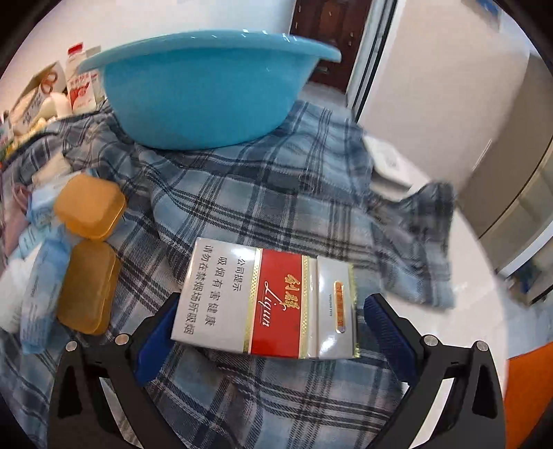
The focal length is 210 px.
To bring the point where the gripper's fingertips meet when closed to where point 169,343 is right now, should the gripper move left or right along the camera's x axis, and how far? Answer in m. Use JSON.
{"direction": "left", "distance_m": 0.050}

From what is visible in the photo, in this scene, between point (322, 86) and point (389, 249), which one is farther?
point (322, 86)

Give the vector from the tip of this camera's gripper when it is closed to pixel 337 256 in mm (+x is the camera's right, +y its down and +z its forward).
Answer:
(38, -22, 4)

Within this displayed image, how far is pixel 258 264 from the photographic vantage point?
10.4 centimetres

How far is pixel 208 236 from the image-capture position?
0.138m

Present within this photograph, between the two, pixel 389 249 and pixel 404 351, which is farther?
pixel 389 249

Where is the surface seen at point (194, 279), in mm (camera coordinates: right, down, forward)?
(-38, 22, 93)

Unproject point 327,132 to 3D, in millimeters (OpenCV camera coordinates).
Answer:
(71, -138, 264)

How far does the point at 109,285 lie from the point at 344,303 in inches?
5.34

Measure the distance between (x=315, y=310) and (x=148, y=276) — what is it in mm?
102

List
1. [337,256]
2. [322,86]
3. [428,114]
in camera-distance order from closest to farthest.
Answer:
1. [337,256]
2. [428,114]
3. [322,86]

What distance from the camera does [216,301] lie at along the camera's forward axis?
0.090 meters

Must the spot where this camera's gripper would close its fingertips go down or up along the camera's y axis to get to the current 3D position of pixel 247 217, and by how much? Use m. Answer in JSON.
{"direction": "up", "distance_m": 0.048}

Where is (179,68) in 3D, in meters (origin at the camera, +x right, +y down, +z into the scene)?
(-0.065, -0.110, 0.099)

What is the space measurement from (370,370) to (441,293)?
9.2 cm

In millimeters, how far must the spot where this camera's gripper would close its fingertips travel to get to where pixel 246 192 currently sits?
77

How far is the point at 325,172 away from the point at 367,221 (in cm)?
5.8

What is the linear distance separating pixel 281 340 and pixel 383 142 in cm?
28.6

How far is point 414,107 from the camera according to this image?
0.923 m

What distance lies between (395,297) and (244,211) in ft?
0.411

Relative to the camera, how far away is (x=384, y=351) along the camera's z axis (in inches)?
3.05

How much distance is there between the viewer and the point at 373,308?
9.4 centimetres

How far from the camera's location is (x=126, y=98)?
0.116 meters

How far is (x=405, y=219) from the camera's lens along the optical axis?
16.9 centimetres

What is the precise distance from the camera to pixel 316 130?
0.252 metres

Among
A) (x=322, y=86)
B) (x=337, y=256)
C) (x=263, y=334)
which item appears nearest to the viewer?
(x=263, y=334)
